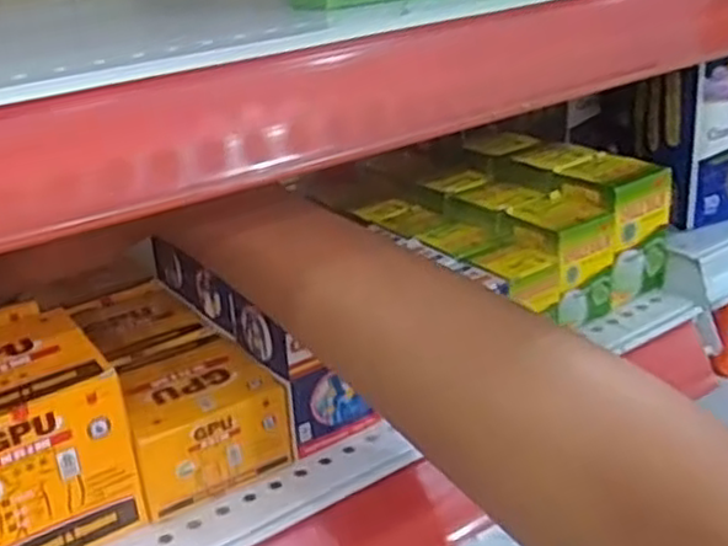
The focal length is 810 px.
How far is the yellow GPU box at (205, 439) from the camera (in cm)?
35.2
